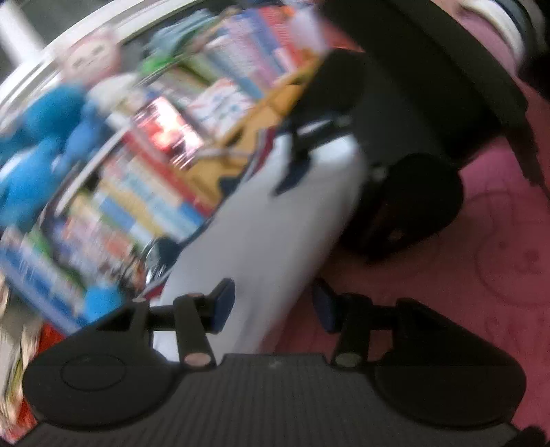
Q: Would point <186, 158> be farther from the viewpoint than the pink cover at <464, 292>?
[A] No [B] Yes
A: B
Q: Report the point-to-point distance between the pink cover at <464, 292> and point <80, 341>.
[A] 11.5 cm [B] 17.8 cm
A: B
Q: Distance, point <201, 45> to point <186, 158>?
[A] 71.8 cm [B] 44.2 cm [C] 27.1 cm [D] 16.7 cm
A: C
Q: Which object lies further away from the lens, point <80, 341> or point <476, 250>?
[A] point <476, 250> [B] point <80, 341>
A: A
